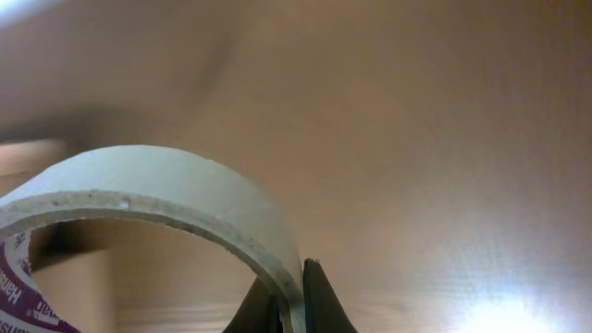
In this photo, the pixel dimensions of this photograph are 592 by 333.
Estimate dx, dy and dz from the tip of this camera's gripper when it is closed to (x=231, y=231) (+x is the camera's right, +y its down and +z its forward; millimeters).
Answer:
(-14, -20, -26)

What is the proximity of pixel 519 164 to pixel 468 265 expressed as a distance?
98 mm

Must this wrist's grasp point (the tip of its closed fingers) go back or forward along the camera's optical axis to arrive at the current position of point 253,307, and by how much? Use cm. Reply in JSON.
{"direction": "back", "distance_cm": 3.1}

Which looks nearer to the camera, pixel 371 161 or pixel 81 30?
pixel 371 161

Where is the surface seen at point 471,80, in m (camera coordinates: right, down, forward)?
(0.155, -0.074, 0.259)

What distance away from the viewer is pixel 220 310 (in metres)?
0.323

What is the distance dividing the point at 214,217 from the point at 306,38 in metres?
0.263

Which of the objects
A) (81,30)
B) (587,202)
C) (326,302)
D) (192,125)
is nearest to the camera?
(326,302)

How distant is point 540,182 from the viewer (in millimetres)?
250

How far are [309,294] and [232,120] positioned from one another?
0.261 metres

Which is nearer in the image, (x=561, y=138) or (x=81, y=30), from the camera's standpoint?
(x=561, y=138)

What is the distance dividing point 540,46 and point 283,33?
0.730ft

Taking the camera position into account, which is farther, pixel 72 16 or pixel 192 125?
pixel 72 16

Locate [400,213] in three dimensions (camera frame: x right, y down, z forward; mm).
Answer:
(99, 44, 276)

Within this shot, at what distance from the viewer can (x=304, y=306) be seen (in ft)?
0.252

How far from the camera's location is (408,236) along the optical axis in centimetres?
27.5

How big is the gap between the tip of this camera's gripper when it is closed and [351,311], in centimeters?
23.0

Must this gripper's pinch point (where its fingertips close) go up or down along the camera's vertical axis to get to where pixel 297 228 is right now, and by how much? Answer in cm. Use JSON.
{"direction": "down", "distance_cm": 2.8}

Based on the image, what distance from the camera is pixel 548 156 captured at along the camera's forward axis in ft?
0.813

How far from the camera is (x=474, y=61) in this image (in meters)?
0.258

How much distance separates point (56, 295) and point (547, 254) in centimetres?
53.4

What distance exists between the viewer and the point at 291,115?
11.69 inches

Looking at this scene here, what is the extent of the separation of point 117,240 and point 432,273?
1.123ft

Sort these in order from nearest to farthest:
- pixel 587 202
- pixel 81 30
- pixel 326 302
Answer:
pixel 326 302 < pixel 587 202 < pixel 81 30

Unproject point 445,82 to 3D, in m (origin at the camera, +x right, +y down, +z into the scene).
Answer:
(0.134, -0.073, 0.264)

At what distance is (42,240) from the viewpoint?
0.377 m

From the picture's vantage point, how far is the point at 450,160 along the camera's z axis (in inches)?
10.43
